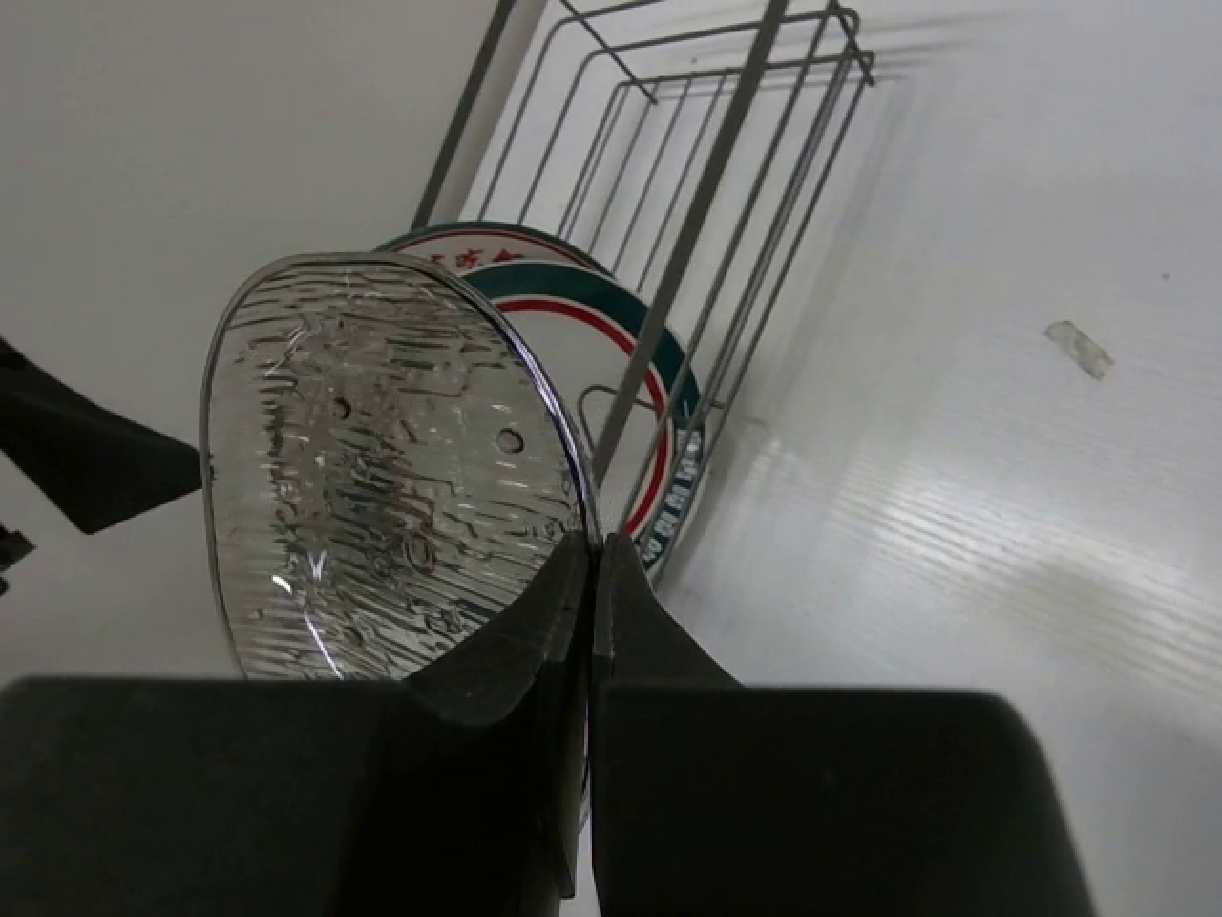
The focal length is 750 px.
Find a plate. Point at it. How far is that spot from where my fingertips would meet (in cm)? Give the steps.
Where the fingertips would meet: at (598, 549), depth ≈ 14.9 cm
Plate: at (478, 243), depth ≈ 34.4 cm
Ahead = object depth - fingertip depth = 34.4 - 14.9 = 19.5 cm
Right of the fingertips ≈ -6.3 cm
Down from the fingertips ≈ -11.5 cm
Total distance = sqrt(ahead^2 + right^2 + down^2) = sqrt(19.5^2 + (-6.3)^2 + (-11.5)^2) = 23.5 cm
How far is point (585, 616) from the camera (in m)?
0.104
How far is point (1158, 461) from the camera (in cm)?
26.3
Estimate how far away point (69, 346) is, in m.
0.552
